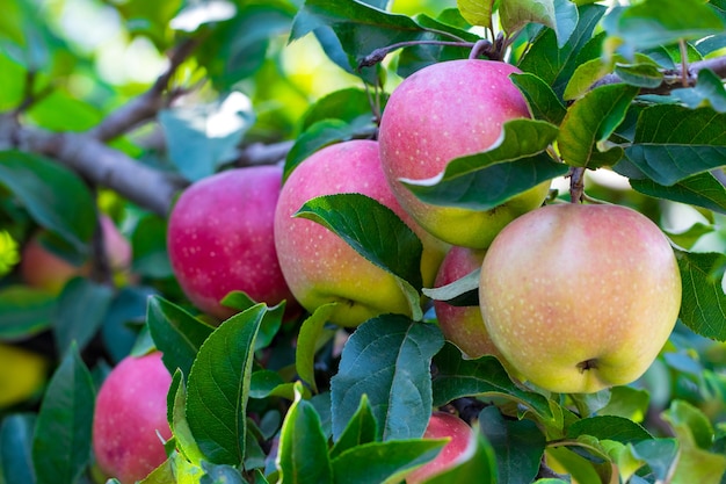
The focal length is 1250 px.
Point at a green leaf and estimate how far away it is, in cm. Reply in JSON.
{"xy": [494, 170], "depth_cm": 46.0}
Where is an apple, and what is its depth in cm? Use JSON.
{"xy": [579, 296], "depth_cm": 45.2}
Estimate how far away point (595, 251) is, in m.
0.456
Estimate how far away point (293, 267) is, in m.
0.561
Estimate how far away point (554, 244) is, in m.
0.458
